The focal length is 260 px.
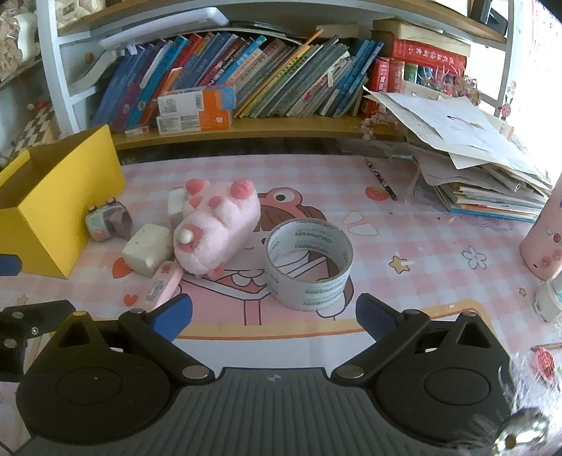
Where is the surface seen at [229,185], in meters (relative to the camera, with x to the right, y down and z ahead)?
(-0.043, -0.049, 0.264)

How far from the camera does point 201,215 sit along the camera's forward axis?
0.242 meters

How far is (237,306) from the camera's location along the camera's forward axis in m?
0.243

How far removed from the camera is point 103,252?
0.958 ft

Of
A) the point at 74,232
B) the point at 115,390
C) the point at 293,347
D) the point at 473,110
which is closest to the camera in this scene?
the point at 115,390

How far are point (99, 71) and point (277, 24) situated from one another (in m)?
0.416

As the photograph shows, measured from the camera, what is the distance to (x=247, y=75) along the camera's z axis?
0.445 m

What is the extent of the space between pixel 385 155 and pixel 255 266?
365 mm

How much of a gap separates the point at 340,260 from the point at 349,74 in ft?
1.317

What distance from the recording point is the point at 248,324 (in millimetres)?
228

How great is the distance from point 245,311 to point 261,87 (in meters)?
0.422

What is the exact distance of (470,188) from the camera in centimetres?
30.6

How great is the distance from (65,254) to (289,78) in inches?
19.03

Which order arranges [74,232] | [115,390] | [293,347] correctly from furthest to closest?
[74,232]
[293,347]
[115,390]

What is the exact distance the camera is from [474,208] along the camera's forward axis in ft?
1.057

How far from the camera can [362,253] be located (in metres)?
0.289

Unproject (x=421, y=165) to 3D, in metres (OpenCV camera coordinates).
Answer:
(0.226, -0.104, 0.341)

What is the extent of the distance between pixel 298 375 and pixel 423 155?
403 millimetres

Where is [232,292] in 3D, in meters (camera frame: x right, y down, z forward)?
(-0.039, 0.059, 0.254)

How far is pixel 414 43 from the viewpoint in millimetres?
383

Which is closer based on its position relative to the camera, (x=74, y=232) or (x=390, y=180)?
(x=74, y=232)

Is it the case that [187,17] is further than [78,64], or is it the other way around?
[78,64]
